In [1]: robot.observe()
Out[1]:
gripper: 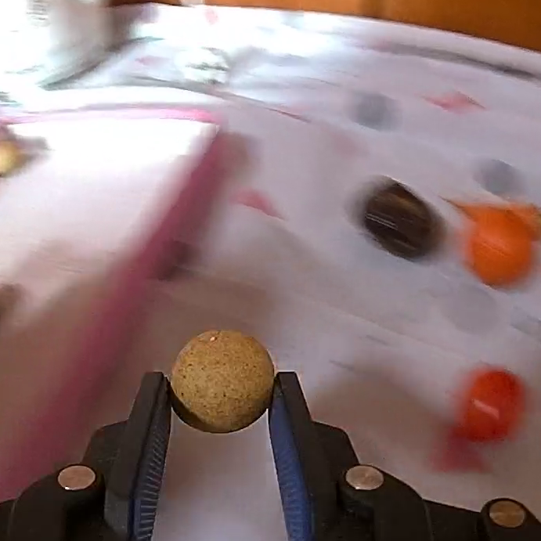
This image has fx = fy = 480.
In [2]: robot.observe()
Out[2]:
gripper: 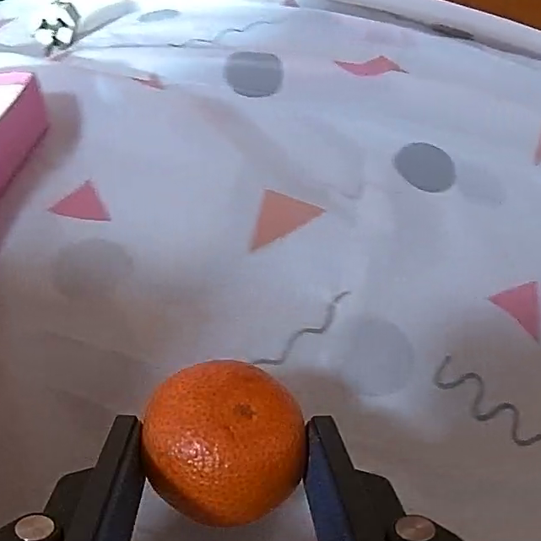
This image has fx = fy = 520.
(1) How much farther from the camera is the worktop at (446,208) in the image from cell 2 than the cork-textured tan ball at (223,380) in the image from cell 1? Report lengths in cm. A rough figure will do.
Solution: 10
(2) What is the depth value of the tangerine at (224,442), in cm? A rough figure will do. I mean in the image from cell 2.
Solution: 10
